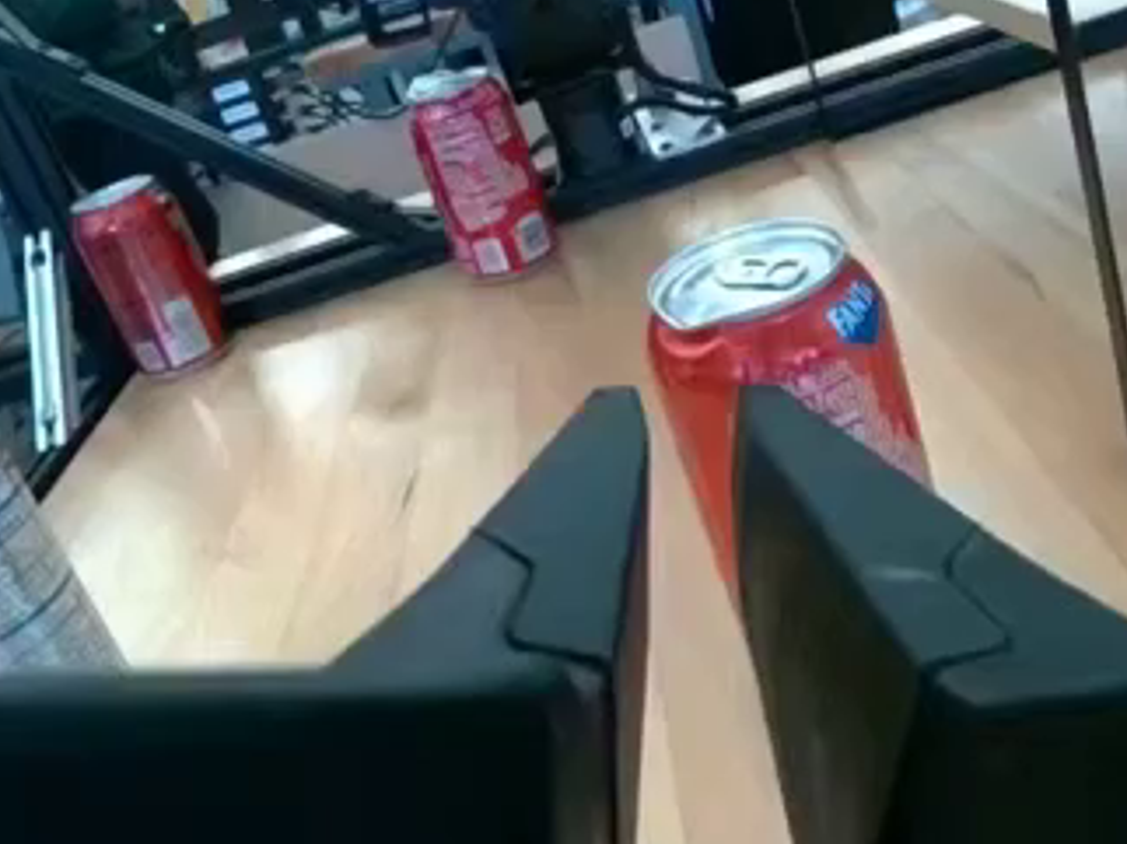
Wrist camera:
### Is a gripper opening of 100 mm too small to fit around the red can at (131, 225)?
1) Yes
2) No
2

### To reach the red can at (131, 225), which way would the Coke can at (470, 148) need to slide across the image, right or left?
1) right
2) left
2

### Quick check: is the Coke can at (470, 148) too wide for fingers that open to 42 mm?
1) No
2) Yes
2

